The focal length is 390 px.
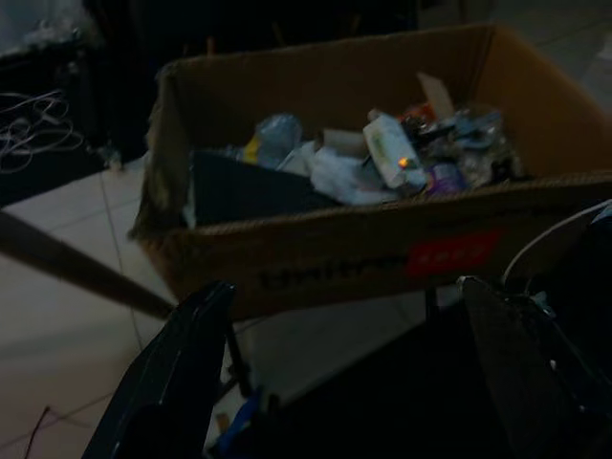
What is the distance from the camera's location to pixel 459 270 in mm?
414

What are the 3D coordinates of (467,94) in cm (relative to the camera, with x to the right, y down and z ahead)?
(23.5, -20.1, 56.8)

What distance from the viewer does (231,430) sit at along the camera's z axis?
2.428 ft

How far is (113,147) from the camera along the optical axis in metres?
1.158

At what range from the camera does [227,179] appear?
1.408 ft

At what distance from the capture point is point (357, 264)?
0.376 metres

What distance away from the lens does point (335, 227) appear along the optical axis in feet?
1.054

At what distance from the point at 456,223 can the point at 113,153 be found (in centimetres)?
111.6

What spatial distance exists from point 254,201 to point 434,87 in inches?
11.98

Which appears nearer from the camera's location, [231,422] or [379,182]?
[379,182]

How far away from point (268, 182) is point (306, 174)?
0.077 m

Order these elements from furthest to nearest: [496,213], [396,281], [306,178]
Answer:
[306,178] > [396,281] > [496,213]

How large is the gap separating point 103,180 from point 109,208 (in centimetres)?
13.5

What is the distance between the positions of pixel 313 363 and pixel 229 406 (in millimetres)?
187

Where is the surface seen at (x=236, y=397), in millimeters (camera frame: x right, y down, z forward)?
(-146, 340, 776)

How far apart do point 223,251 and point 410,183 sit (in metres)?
0.243

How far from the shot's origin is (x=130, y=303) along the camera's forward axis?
2.006 ft

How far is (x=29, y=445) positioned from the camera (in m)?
0.750

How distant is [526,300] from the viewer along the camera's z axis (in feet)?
0.282

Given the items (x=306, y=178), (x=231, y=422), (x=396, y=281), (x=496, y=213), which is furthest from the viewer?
(x=231, y=422)

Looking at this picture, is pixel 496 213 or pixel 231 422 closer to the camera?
pixel 496 213

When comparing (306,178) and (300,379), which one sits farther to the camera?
(300,379)

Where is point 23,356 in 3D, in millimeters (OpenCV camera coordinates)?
(-641, 284, 855)
